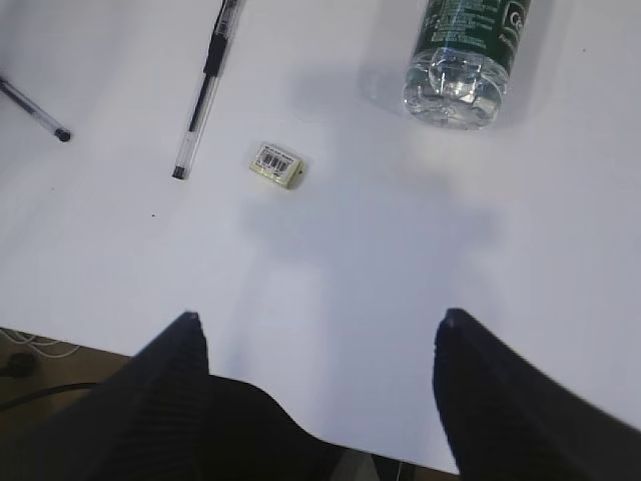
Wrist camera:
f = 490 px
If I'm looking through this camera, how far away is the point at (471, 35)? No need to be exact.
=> 28 cm
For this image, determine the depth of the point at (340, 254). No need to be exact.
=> 34 cm
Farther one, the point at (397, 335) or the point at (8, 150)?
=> the point at (8, 150)
